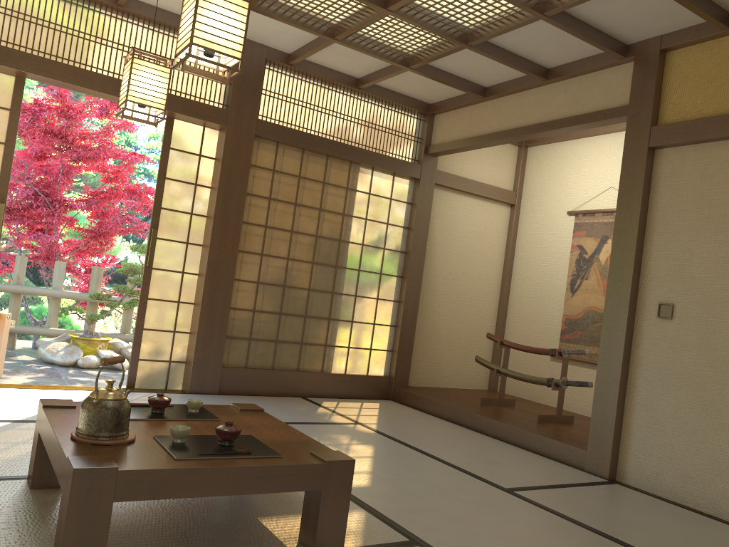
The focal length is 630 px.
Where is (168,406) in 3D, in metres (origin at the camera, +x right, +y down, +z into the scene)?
(-0.91, 0.62, 2.93)

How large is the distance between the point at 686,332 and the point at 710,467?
80 cm

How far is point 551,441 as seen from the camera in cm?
459

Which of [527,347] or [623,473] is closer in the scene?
[623,473]

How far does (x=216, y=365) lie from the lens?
528 centimetres

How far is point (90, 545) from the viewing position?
1914mm

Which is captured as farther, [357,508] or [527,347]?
[527,347]

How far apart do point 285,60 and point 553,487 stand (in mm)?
4016

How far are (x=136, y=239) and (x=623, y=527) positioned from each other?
9.66m

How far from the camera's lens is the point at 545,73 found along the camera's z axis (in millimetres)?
5073

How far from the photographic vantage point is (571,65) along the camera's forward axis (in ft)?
16.1

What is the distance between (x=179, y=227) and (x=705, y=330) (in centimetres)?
396

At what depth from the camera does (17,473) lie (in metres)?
2.76

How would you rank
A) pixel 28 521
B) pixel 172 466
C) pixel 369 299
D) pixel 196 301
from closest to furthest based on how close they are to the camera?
pixel 172 466 < pixel 28 521 < pixel 196 301 < pixel 369 299

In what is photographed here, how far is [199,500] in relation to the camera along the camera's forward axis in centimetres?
274

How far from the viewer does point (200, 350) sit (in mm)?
5200

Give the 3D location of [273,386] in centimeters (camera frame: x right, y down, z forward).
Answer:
(-81, 100, 562)

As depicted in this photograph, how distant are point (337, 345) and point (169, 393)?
1.64 meters

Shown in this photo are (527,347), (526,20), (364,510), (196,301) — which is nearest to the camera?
(364,510)

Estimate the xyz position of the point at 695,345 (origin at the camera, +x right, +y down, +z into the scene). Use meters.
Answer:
(2.03, 0.44, 3.86)

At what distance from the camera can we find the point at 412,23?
4.38 m

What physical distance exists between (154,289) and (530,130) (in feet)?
11.0
